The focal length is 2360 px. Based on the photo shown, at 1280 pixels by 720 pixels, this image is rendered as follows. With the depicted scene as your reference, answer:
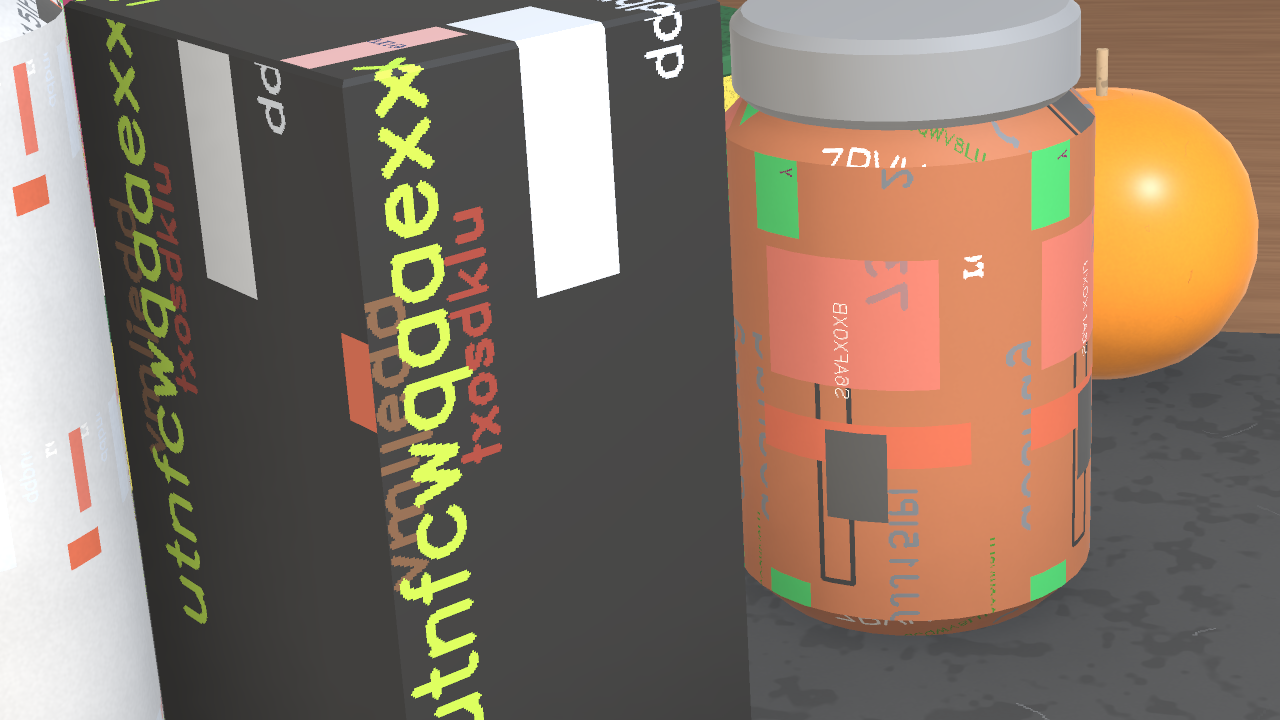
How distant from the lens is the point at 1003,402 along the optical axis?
39.9cm

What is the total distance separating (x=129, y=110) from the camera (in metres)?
0.348

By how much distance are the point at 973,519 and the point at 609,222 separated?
0.107 m

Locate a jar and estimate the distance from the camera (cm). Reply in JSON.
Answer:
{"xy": [912, 306], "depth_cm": 39.0}

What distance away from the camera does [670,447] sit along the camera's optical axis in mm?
348

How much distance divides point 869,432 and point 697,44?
0.093m

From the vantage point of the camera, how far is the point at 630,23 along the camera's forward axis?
32.4 cm

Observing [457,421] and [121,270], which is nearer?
[457,421]

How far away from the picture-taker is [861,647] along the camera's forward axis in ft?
1.362

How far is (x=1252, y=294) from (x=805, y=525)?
0.216 meters

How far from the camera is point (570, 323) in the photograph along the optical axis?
0.330 m

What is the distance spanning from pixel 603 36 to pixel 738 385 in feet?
0.370

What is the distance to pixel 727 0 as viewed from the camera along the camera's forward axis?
0.943m

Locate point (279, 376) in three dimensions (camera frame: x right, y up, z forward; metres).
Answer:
(-0.051, -0.002, 0.332)

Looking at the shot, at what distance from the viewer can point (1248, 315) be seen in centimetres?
57.0

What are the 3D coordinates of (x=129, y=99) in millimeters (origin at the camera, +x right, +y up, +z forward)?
(-75, 38, 347)

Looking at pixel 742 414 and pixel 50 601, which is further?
pixel 742 414
